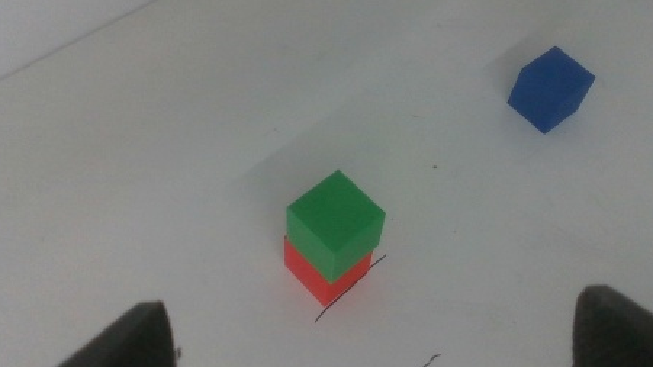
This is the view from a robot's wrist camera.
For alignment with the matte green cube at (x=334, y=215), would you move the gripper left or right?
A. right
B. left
B.

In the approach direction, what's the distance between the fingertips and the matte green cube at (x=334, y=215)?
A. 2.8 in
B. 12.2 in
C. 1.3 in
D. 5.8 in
B.

